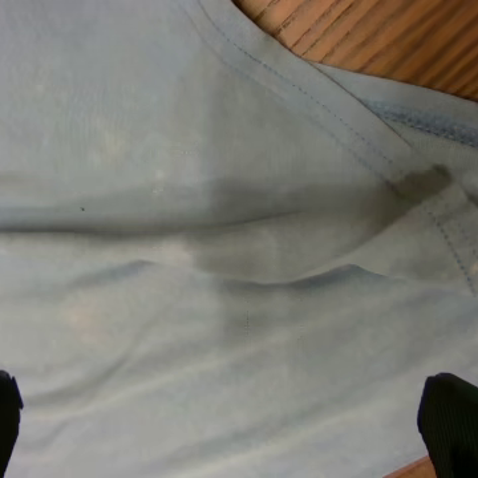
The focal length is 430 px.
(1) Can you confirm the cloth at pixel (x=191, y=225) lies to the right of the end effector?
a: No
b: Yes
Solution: a
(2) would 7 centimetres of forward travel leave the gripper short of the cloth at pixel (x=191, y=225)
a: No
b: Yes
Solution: b
